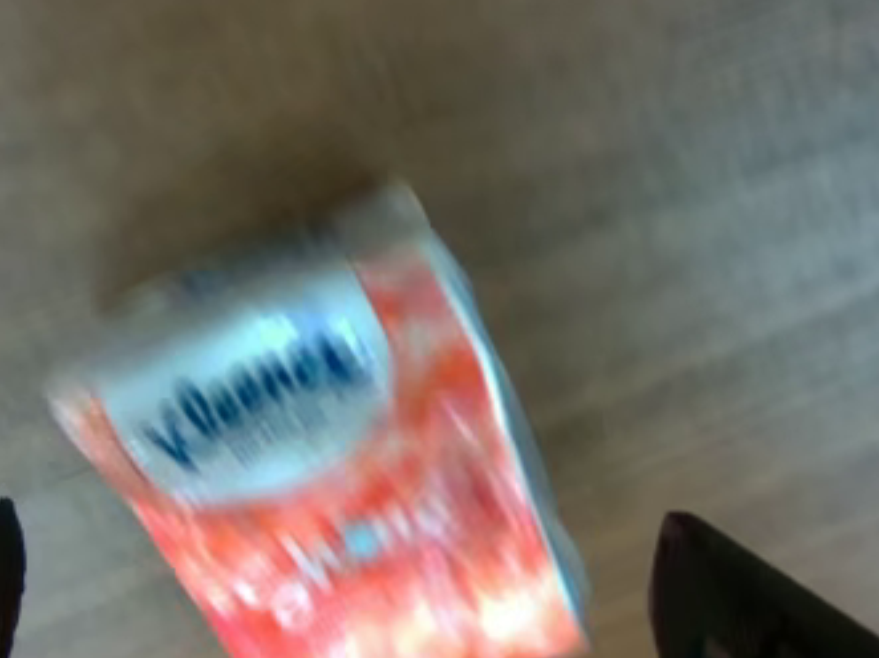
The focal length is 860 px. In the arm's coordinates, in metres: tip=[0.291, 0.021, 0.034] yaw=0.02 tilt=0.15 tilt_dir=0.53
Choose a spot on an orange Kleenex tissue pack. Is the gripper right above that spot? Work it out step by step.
Orange Kleenex tissue pack: pixel (359, 529)
Where the gripper would land: (318, 460)
Gap right in the picture ≈ 0.006 m
Gap up in the picture ≈ -0.011 m
Picture right, in the arm's axes = (cos(yaw), sin(yaw)) = (cos(0.02), sin(0.02)) = (1.000, 0.020)
Picture up, in the arm's axes = (-sin(yaw), cos(yaw)) = (-0.020, 1.000)
Move = gap right × picture right + gap up × picture up = 0.006 × (1.000, 0.020) + (-0.011) × (-0.020, 1.000) = (0.006, -0.011) m
Target = tip + move = (0.291, 0.021) + (0.006, -0.011) = (0.297, 0.010) m
Distance to move = √(0.006² + (-0.011)²) = 0.013 m
Lined up (within 0.02 m)? 0.013 < 0.02, so yes
